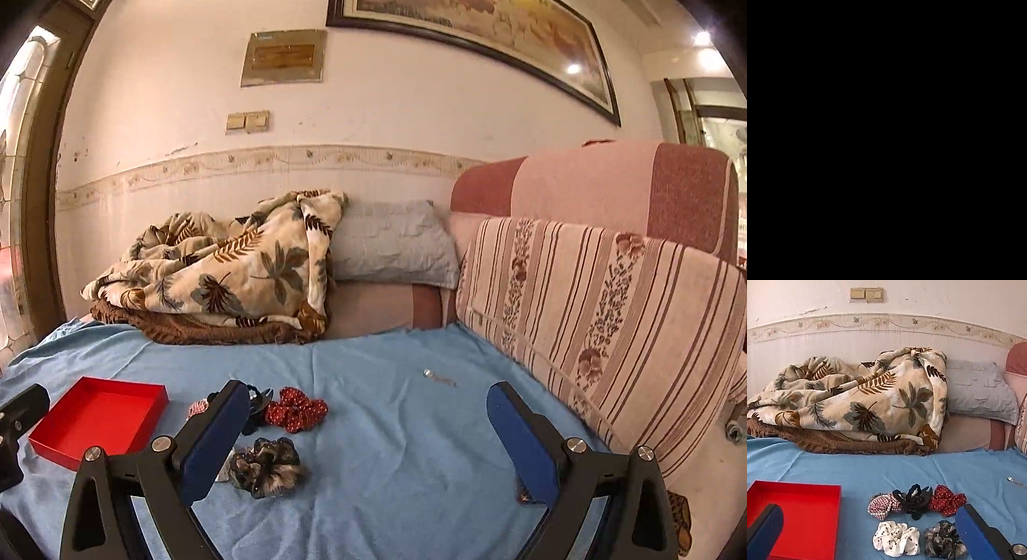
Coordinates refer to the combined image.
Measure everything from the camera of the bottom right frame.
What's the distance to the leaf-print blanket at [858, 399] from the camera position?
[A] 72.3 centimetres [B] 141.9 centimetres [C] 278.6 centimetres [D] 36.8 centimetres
[A]

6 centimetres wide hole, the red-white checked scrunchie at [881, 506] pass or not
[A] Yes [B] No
[B]

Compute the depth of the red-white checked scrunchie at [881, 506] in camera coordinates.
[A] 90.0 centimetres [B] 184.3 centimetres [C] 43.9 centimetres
[C]

